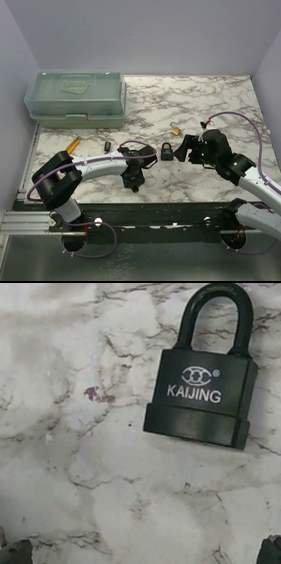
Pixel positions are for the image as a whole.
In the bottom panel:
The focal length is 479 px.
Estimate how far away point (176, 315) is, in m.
0.28
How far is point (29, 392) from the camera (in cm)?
34.1
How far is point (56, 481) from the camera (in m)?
0.33
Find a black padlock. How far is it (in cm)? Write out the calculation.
Location: (202, 395)
Edges: (162, 352), (256, 370)
Size in pixels = √((256 − 162)² + (370 − 352)²) = 96 px
True size ≈ 5.3 cm
Depth = focal length × true size ÷ size in pixels = 479 × 5.3 ÷ 96 = 26.4 cm
